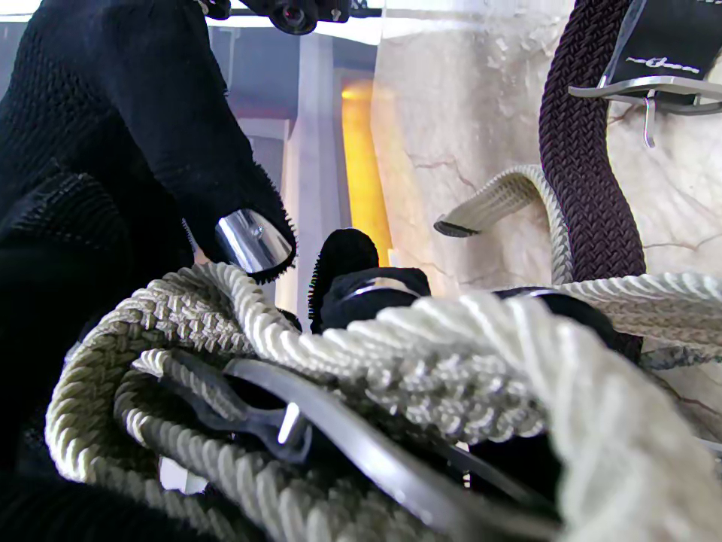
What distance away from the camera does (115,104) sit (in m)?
0.103

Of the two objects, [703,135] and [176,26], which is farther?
[703,135]

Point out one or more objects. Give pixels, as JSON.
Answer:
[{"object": "cream coil", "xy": [337, 391]}]

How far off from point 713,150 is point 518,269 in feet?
0.454

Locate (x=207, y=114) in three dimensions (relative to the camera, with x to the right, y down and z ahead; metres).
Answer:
(-0.038, -0.038, 0.099)

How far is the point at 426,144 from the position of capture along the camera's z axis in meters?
0.488

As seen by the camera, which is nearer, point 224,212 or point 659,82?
point 224,212

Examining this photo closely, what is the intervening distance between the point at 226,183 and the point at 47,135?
57 millimetres

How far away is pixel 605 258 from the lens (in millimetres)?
168

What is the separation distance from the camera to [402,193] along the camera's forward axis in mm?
595

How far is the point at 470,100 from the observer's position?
0.365 metres

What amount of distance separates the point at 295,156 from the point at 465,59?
1.406 feet

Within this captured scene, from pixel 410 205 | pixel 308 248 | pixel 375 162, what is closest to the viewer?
pixel 410 205

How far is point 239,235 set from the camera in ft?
0.310

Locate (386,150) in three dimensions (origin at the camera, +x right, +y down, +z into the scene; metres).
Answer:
(0.041, -0.200, 0.697)

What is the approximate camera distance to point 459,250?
15.37 inches

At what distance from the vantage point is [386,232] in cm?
67.2

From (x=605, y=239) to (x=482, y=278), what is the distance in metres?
0.172
